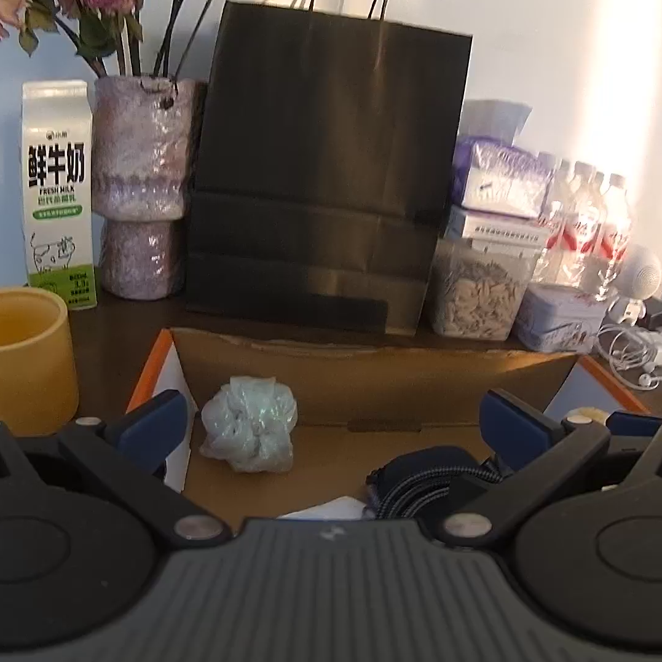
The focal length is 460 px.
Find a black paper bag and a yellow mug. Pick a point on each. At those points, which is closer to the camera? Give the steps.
Black paper bag: at (329, 132), depth ≈ 43.6 cm
Yellow mug: at (11, 354), depth ≈ 22.3 cm
Comparison: 22.3 < 43.6
Closer: yellow mug
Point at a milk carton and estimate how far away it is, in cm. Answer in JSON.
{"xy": [55, 107], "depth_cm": 35.6}
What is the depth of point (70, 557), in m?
0.046
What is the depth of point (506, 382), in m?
0.342
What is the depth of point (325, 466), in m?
0.289
